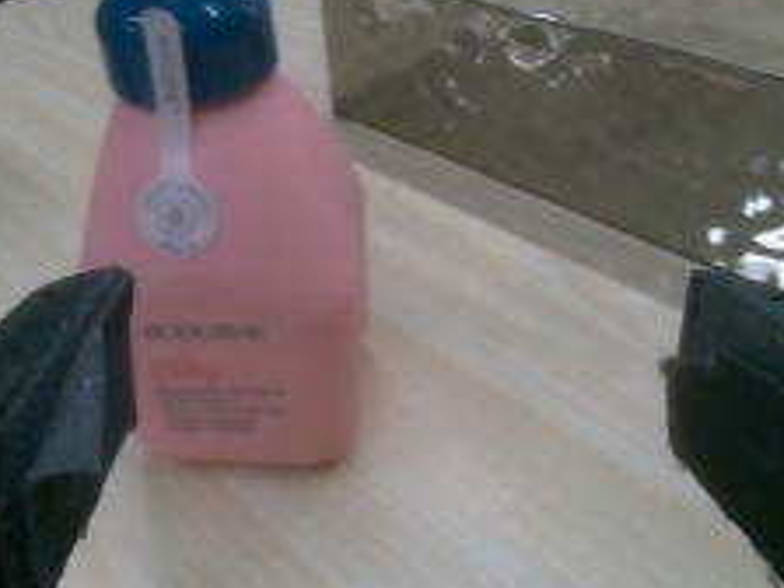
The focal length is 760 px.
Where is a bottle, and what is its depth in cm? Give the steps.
Pixel: (239, 295)
Endpoints: (103, 152), (341, 152)
Size in pixels = 341 - 103 = 238 px
Real size ≈ 5.6 cm
Distance = focal length × real size / size in pixels = 760 × 5.6 / 238 = 17.9 cm
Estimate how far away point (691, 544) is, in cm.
19.5
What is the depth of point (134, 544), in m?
0.21
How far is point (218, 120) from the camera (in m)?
0.16
